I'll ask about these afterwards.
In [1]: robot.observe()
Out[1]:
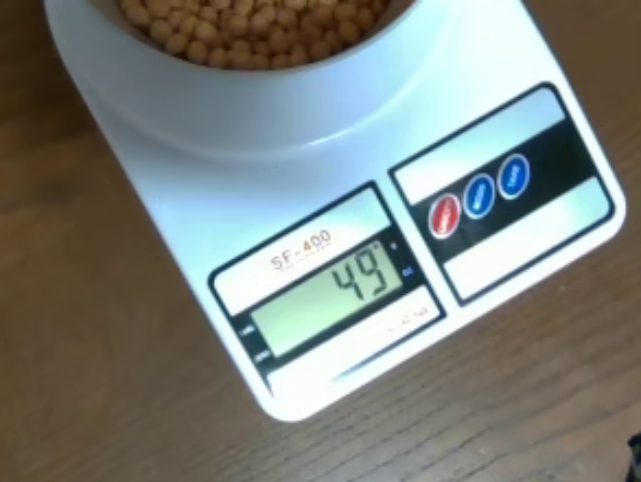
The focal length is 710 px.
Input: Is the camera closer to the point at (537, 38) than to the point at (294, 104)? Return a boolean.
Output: False
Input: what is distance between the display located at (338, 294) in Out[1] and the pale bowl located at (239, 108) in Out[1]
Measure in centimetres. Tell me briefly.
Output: Approximately 7.6 cm.
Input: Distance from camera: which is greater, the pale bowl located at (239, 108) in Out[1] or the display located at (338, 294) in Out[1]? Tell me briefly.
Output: The more distant is the display.
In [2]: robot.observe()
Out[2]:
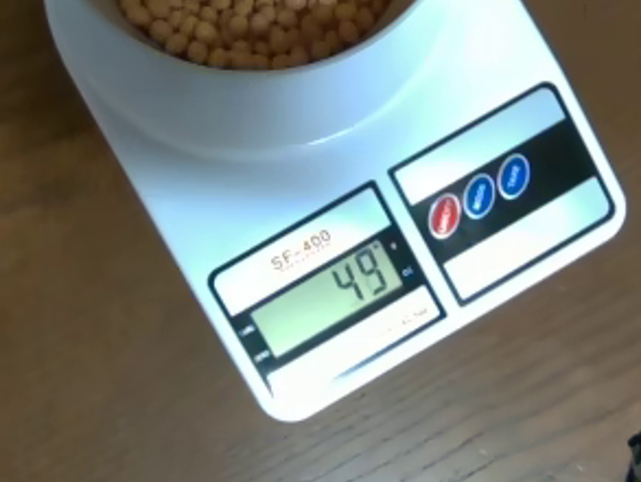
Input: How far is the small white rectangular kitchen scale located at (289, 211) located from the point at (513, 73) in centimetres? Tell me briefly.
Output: About 9.4 cm, straight-line.
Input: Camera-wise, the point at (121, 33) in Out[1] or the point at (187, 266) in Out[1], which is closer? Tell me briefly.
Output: The point at (121, 33) in Out[1], it seems.
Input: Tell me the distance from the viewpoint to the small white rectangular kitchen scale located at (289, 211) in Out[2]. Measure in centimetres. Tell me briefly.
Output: About 24.6 cm from the camera.
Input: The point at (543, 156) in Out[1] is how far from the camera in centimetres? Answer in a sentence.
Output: The camera is 25.8 cm from the point at (543, 156) in Out[1].
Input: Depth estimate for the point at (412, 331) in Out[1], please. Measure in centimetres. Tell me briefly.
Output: Its depth is about 25.4 cm.
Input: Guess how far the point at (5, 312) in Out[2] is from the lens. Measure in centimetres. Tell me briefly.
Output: It's 25.8 cm away.
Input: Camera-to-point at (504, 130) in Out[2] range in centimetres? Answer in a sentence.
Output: The camera is 25.5 cm from the point at (504, 130) in Out[2].
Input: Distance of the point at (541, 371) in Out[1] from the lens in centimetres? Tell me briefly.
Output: Looks like 27.3 cm.
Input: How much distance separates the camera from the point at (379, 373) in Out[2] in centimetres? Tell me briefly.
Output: Somewhere near 25.4 cm.
